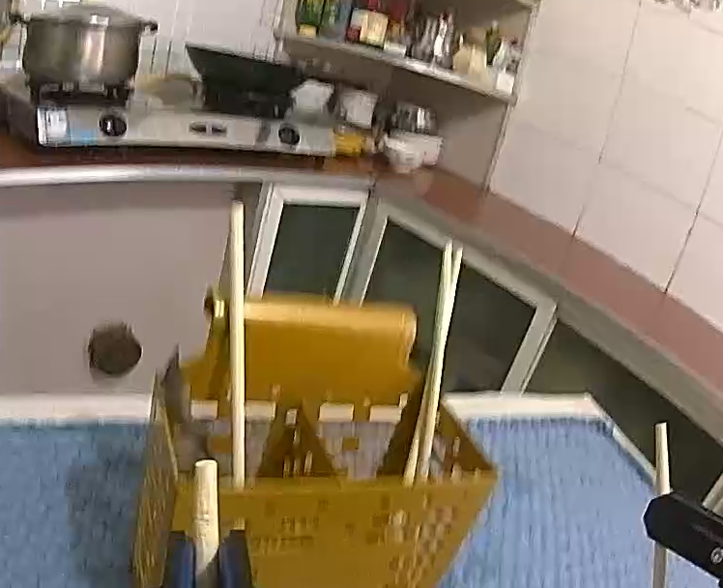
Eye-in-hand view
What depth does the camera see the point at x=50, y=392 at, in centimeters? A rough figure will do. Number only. 117
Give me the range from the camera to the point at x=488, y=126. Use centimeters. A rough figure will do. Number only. 188
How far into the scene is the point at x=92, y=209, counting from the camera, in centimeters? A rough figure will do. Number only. 105
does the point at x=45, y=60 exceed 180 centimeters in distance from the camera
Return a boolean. False
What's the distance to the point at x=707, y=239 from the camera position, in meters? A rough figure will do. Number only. 1.43
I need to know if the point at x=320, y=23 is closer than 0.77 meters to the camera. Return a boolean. False
